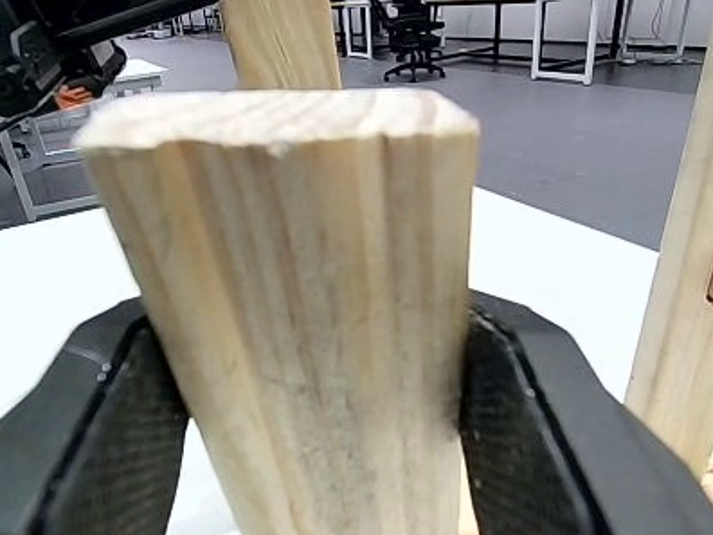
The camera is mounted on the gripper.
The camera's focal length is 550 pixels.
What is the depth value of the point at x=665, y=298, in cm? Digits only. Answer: 20.8
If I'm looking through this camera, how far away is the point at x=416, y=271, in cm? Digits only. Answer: 7.2
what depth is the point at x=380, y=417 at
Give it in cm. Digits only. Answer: 8.2
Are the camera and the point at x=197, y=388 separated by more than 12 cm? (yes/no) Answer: No
